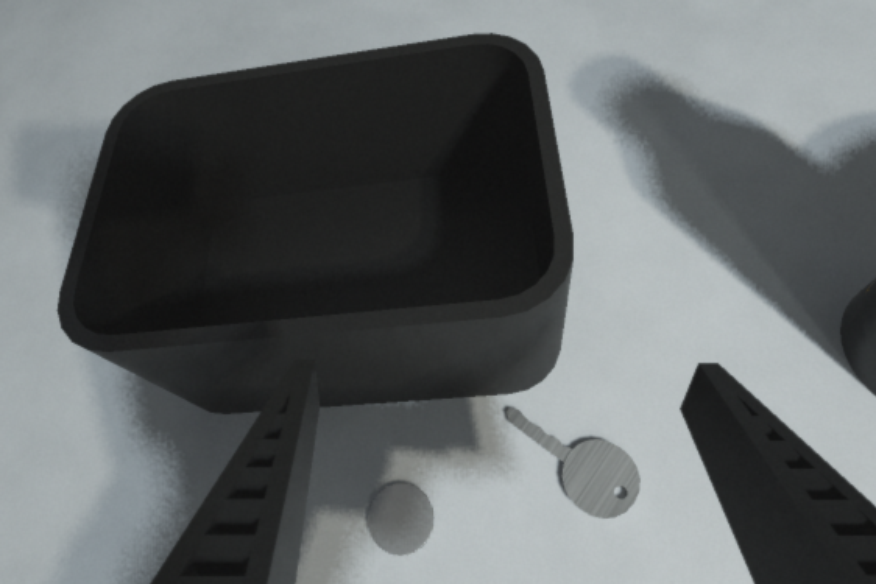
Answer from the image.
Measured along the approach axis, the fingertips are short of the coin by 3 cm.
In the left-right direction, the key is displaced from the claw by 4 cm to the right.
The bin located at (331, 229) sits 25 cm from the camera.
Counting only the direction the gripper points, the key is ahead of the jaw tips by 4 cm.
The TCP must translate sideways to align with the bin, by 5 cm to the left.
